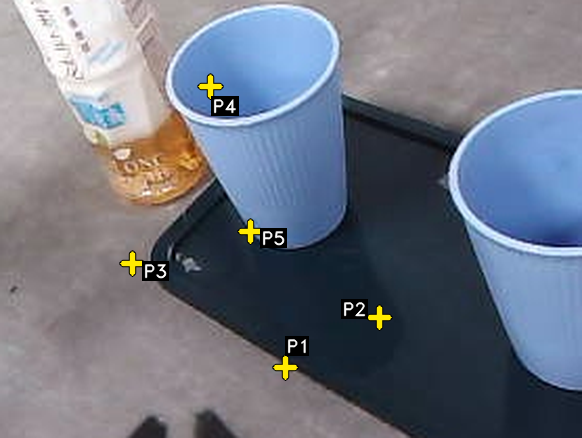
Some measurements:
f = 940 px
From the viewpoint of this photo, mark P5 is 0.515 metres away.
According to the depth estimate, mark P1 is 0.458 metres from the camera.
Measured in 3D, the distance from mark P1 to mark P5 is 0.088 metres.
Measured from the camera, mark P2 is 0.460 metres away.
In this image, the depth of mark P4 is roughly 0.472 metres.
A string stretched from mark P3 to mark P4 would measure 0.115 metres.
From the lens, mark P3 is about 0.523 metres away.
